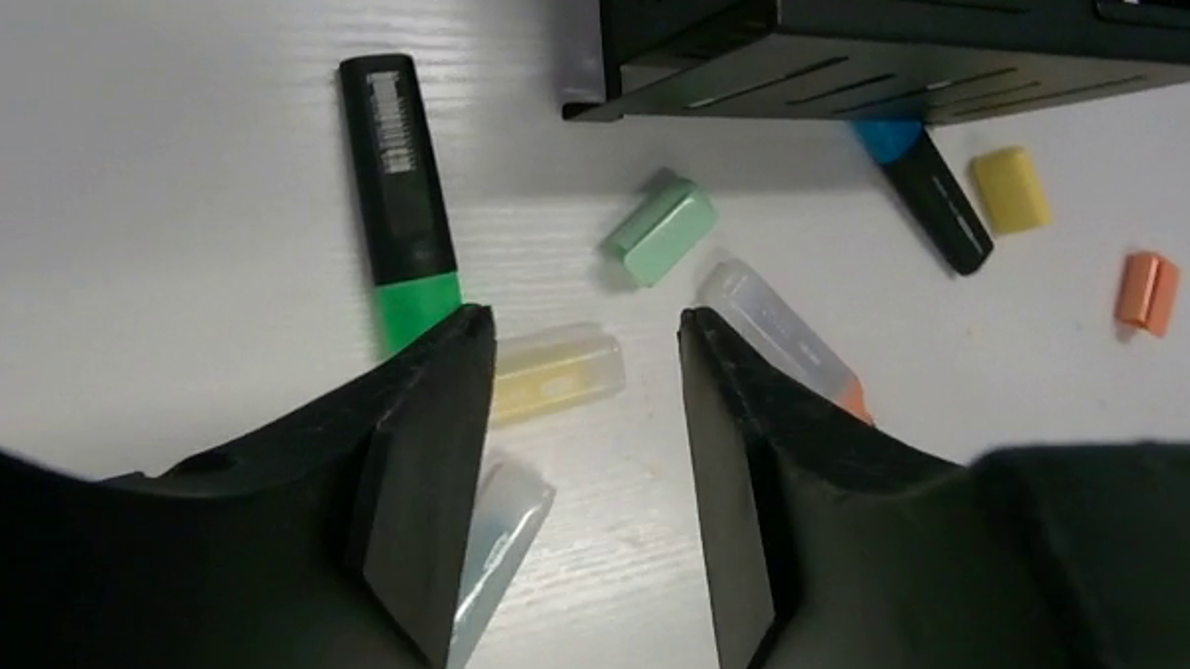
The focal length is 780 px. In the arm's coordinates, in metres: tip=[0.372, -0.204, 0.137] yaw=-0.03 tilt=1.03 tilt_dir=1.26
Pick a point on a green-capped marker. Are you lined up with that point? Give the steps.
Green-capped marker: at (391, 145)
Spot straight below the gripper: (446, 309)
Error right in the image ≈ -0.022 m
Error up in the image ≈ 0.051 m
Image right, in the arm's axes = (cos(yaw), sin(yaw)) = (cos(-0.03), sin(-0.03)) = (1.000, -0.030)
Image up, in the arm's axes = (-sin(yaw), cos(yaw)) = (0.030, 1.000)
Move = error right · image right + error up · image up = -0.022 · (1.000, -0.030) + 0.051 · (0.030, 1.000) = (-0.020, 0.052) m
Goal = tip + move = (0.372, -0.204) + (-0.020, 0.052) = (0.352, -0.152) m
Distance to move = √((-0.020)² + 0.052²) = 0.056 m
Lined up (within 0.02 m)? 0.056 ≥ 0.02, so no
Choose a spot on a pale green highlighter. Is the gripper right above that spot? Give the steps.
Pale green highlighter: at (654, 239)
Spot straight below the gripper: (446, 309)
Error right in the image ≈ 0.070 m
Error up in the image ≈ 0.024 m
Image right, in the arm's axes = (cos(yaw), sin(yaw)) = (cos(-0.03), sin(-0.03)) = (1.000, -0.030)
Image up, in the arm's axes = (-sin(yaw), cos(yaw)) = (0.030, 1.000)
Move = error right · image right + error up · image up = 0.070 · (1.000, -0.030) + 0.024 · (0.030, 1.000) = (0.071, 0.022) m
Goal = tip + move = (0.372, -0.204) + (0.071, 0.022) = (0.443, -0.182) m
Distance to move = √(0.071² + 0.022²) = 0.074 m
Lined up (within 0.02 m)? 0.074 ≥ 0.02, so no
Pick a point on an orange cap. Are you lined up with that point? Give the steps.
Orange cap: at (1149, 289)
Spot straight below the gripper: (446, 309)
Error right in the image ≈ 0.366 m
Error up in the image ≈ 0.006 m
Image right, in the arm's axes = (cos(yaw), sin(yaw)) = (cos(-0.03), sin(-0.03)) = (1.000, -0.030)
Image up, in the arm's axes = (-sin(yaw), cos(yaw)) = (0.030, 1.000)
Move = error right · image right + error up · image up = 0.366 · (1.000, -0.030) + 0.006 · (0.030, 1.000) = (0.366, -0.005) m
Goal = tip + move = (0.372, -0.204) + (0.366, -0.005) = (0.738, -0.209) m
Distance to move = √(0.366² + (-0.005)²) = 0.366 m
Lined up (within 0.02 m)? 0.366 ≥ 0.02, so no
